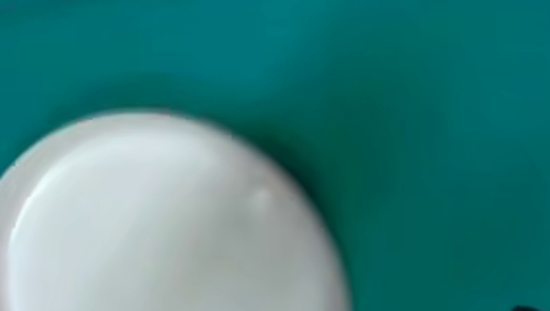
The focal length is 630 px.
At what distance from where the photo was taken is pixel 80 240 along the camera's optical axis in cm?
31.3

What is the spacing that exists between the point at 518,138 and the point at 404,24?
6.9cm

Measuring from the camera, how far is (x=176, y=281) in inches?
12.17

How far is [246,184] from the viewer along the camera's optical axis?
0.298 meters

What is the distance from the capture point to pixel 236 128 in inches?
11.72

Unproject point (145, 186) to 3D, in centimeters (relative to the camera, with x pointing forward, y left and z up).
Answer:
(30.5, 6.4, -1.5)

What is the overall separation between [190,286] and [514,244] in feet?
0.486

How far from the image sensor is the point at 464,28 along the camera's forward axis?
0.280m

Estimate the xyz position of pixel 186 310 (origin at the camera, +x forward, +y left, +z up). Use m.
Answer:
(0.310, 0.044, -0.075)

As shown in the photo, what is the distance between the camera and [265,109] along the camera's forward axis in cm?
29.5

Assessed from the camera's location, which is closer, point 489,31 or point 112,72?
point 489,31

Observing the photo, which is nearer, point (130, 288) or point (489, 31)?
point (489, 31)

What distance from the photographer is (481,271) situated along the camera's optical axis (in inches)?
11.53

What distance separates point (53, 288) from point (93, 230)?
0.039 meters

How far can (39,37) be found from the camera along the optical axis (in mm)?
303

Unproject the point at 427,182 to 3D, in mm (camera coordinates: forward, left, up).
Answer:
(290, -66, -11)

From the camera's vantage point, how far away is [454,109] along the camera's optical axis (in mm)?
285

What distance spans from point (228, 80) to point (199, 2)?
3.9 centimetres

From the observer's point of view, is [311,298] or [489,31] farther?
[311,298]

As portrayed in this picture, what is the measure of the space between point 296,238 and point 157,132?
8.3 cm

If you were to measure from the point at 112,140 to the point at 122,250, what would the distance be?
0.055 meters
